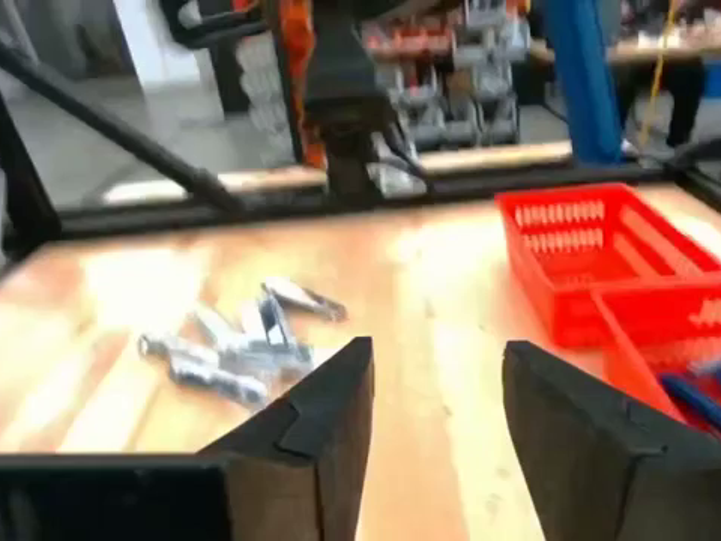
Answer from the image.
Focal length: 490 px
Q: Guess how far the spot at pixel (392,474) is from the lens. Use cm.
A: roughly 25.3cm
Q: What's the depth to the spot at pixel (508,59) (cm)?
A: roughly 188.5cm
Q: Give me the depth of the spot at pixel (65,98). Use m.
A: roughly 0.489m
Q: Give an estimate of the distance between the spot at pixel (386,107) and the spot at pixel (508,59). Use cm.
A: roughly 163.7cm
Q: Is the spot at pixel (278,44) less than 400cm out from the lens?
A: yes
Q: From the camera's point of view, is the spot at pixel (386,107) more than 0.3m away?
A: yes
